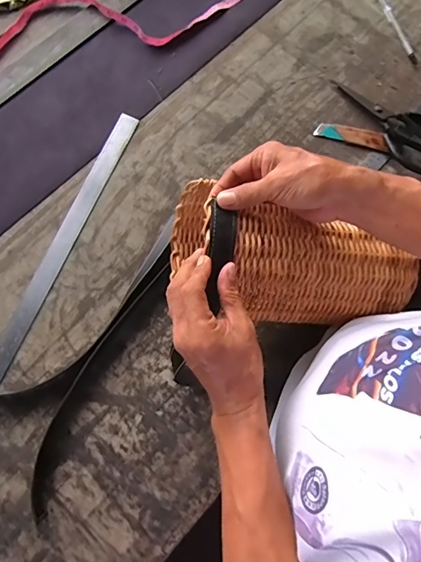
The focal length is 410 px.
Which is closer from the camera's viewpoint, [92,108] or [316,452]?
[316,452]

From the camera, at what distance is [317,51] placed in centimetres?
64.5

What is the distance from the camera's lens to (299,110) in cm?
63.0

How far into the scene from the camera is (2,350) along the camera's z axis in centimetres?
56.3

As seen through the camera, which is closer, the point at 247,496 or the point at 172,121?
the point at 247,496

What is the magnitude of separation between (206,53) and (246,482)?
2.006 ft

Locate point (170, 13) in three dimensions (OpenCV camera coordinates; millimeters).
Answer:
(-70, -470, 657)

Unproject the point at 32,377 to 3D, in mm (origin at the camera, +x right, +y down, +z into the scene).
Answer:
(-235, 121, 558)

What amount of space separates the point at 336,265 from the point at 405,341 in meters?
0.119

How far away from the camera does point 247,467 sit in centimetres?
34.7

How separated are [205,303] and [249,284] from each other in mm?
77

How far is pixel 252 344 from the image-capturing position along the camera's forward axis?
36.4 cm

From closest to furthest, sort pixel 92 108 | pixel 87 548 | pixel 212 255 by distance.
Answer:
pixel 212 255, pixel 87 548, pixel 92 108

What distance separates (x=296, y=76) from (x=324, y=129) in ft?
0.343

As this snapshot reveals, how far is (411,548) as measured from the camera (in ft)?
0.753

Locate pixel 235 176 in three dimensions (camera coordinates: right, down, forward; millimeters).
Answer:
(25, -106, 395)

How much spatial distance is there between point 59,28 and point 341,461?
0.707 m

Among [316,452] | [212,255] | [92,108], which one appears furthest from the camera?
[92,108]

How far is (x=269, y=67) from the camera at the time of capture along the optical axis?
2.100 ft

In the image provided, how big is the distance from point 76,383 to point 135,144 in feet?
1.156

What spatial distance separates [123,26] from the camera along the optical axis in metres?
0.631

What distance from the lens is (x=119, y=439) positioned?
1.818 feet
